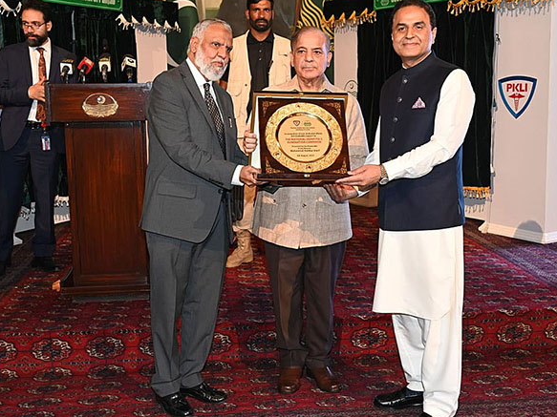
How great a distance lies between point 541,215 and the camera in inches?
221

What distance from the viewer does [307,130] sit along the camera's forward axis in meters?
2.83

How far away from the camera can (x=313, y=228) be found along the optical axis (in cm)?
306

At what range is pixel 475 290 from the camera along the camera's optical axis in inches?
170

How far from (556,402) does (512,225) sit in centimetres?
290

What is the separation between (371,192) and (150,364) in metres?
4.18

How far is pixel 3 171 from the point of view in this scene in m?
4.59

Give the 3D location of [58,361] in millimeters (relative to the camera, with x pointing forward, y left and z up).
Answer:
(3638, 1143, -795)

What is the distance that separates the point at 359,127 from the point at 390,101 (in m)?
0.34

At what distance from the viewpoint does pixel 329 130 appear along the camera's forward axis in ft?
9.40

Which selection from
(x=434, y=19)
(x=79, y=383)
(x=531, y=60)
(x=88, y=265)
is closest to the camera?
(x=434, y=19)

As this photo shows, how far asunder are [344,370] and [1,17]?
407 cm

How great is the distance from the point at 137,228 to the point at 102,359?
2.66 feet

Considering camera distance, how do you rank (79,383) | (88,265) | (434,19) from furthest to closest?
(88,265)
(79,383)
(434,19)

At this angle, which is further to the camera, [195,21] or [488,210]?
[195,21]

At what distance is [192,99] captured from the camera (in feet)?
9.25

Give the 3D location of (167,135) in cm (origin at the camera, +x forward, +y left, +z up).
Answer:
(277, 44, 29)

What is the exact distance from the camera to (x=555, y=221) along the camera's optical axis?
565 cm

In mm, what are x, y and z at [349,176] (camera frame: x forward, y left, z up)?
(2764, -282, 130)

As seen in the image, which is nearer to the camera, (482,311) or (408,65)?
(408,65)

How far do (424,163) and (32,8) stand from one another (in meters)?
2.91

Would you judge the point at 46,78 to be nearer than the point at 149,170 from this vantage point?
No

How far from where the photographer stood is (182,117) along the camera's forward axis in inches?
110
